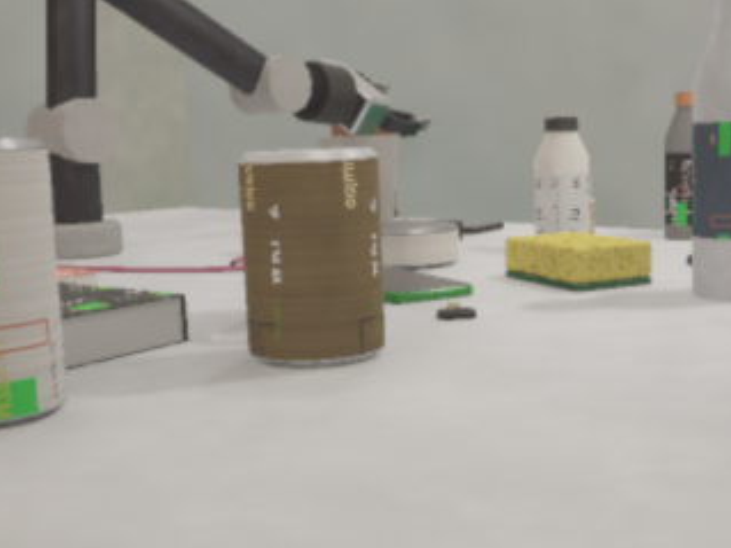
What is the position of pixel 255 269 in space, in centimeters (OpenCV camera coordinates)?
(-5.7, -0.2, 55.3)

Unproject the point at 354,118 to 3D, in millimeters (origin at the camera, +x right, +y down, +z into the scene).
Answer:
(-15, -195, 1353)

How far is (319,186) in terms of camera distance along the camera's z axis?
0.54 meters

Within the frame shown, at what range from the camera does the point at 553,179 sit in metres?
0.97

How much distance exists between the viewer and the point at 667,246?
1.01m

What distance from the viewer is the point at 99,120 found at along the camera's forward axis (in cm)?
110.2

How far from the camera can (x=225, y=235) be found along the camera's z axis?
1300 millimetres

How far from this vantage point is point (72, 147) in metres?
1.08

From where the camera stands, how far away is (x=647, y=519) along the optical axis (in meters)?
0.33

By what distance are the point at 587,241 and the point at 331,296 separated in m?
0.31

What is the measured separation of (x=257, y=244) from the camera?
1.802ft

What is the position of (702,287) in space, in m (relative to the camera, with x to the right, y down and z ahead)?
(0.222, 0.009, 0.715)

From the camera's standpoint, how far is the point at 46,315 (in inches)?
18.42
